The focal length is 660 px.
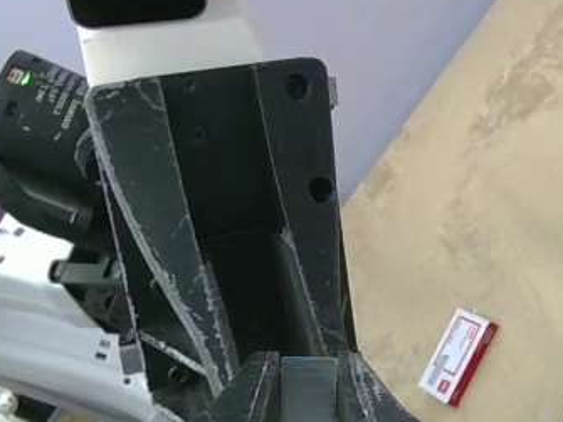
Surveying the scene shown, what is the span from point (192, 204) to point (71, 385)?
0.324 metres

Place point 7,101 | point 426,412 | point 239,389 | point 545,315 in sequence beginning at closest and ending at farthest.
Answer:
1. point 239,389
2. point 7,101
3. point 545,315
4. point 426,412

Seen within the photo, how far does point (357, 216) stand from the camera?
73.2cm

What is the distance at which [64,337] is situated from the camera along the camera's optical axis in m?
0.472

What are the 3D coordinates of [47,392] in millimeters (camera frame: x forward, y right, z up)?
(488, -174, -135)

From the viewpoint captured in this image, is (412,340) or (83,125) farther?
(412,340)

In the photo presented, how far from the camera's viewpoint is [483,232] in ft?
1.762

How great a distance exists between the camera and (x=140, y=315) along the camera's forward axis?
206 mm

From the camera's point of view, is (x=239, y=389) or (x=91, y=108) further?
(x=91, y=108)

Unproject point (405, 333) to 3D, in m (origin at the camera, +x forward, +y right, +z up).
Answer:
(0.557, 0.107, -0.105)

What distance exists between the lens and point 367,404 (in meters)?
0.103

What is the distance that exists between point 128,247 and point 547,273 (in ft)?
1.133

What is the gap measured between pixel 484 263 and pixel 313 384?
1.324ft

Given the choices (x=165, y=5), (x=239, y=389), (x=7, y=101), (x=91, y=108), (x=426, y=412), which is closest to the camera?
(x=239, y=389)

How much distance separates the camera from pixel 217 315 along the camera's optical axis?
16.8cm

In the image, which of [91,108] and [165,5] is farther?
[165,5]

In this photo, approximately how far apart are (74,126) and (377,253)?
0.433m

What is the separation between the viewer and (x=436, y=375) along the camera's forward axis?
0.485 m

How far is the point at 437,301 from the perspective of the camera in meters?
0.542

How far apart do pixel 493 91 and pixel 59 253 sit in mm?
433

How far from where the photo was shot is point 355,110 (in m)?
0.755

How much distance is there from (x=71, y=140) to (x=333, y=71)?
0.500 m

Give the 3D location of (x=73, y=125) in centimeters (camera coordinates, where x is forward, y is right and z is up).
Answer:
(27.1, -8.2, 3.3)
